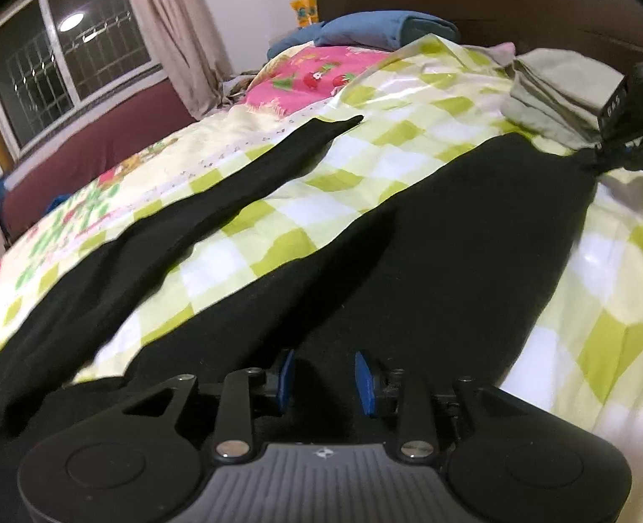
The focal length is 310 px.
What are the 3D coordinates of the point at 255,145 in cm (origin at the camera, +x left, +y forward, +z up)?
(10.9, 49.5, 19.5)

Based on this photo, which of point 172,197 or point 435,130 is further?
point 172,197

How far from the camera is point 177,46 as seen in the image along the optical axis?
60.16 inches

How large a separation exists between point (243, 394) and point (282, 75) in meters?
0.876

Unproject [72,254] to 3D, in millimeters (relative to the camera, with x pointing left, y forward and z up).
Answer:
(379, 369, 17)

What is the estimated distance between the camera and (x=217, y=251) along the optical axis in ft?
0.800

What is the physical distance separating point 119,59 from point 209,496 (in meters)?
2.624

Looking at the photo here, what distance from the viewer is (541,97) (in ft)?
0.966

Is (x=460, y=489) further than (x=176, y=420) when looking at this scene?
No

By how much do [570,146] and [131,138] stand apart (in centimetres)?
213.6

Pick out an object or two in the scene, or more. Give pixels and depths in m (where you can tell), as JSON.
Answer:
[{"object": "green-and-white checked bed cover", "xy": [363, 167], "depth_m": 0.315}, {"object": "window", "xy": [48, 74]}, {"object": "folded grey garment", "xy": [562, 96], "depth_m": 0.267}, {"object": "curtain", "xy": [182, 44], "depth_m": 1.525}, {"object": "pink strawberry quilt", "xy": [314, 74], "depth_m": 0.628}, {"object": "blue pillow", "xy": [363, 30], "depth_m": 0.594}]

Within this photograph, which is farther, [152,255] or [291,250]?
[152,255]

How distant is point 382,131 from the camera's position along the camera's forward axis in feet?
1.188

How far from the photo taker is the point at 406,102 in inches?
16.52

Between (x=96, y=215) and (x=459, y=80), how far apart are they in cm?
68.9

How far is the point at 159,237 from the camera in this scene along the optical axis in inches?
11.72

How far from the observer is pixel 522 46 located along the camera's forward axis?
0.517 m

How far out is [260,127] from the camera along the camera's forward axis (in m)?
0.568
